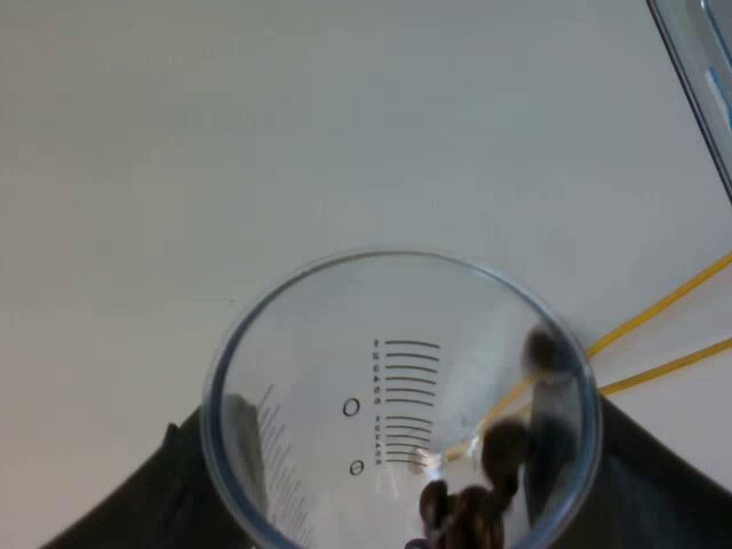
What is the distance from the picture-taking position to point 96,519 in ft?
0.254

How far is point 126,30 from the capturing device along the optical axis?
59.9 cm

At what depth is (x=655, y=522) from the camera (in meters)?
0.075

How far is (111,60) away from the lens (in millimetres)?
587

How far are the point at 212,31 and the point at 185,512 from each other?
596 millimetres

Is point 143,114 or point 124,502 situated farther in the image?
point 143,114

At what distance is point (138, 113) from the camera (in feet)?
1.878

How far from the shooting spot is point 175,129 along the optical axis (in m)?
0.570

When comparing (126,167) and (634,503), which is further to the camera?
(126,167)

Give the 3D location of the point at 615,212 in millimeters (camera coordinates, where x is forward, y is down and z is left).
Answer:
(576, -66, -199)

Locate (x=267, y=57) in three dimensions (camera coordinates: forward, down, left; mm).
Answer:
(604, -203, 94)

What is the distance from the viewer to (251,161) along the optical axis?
56.6 centimetres

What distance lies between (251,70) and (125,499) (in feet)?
1.850

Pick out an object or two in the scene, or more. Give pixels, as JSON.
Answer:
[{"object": "measuring glass", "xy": [400, 378]}]

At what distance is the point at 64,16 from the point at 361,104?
264mm

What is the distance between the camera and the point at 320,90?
23.55 inches

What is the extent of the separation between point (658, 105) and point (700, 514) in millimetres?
611
